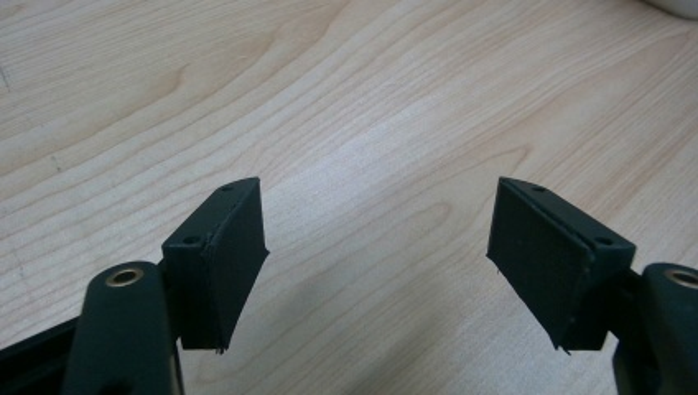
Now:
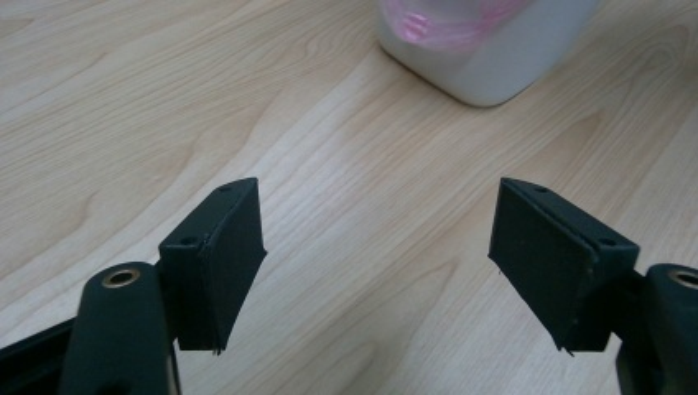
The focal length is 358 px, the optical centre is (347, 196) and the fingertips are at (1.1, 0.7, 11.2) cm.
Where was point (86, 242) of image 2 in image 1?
[182, 101]
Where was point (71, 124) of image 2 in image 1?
[164, 9]
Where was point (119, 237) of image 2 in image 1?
[208, 101]
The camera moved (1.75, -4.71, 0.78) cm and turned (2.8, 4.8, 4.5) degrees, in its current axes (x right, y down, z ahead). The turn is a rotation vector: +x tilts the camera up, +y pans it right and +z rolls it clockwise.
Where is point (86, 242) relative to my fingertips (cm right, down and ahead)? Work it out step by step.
In image 1: (182, 101)
Lens distortion: small
Corrected for the turn = (182, 101) rotated by (-2.8, -4.8, -4.5) degrees = (140, 131)
Shift in y = 131 - 242 = -111 px
Pixels from centre = 131 - 196 = -65 px
Depth = (focal length * move down - pixels from centre * move ahead) / shift = (358 * (-4.71) - (-65) * 0.78) / (-111) = (-1686.18 - (-50.7)) / (-111) = -1635.48 / (-111) = 14.7 cm
Right of the camera = (x - centre x) * depth / focal length = (86 - 347) * 14.7 / 358 = -10.7 cm
Down from the camera = (y - centre y) * depth / focal length = (242 - 196) * 14.7 / 358 = 1.9 cm
From the fingertips = (right, down, depth) - fingertips = (-10.7, 1.9, 14.7) - (1.1, 0.7, 11.2) = (-11.8, 1.2, 3.5) cm
If I closed now, would that point be between the fingertips? no
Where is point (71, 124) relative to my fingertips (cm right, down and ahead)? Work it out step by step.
In image 1: (164, 9)
Lens distortion: small
Corrected for the turn = (164, 9) rotated by (-2.8, -4.8, -4.5) degrees = (115, 39)
Shift in y = 39 - 124 = -85 px
Pixels from centre = 39 - 196 = -157 px
Depth = (focal length * move down - pixels from centre * move ahead) / shift = (358 * (-4.71) - (-157) * 0.78) / (-85) = (-1686.18 - (-122.46)) / (-85) = -1563.72 / (-85) = 18.4 cm
Right of the camera ~ -14.3 cm
Down from the camera ~ -3.8 cm
From the fingertips = (right, down, depth) - fingertips = (-14.3, -3.8, 18.4) - (1.1, 0.7, 11.2) = (-15.4, -4.5, 7.2) cm
If I closed now, would that point be between the fingertips? no
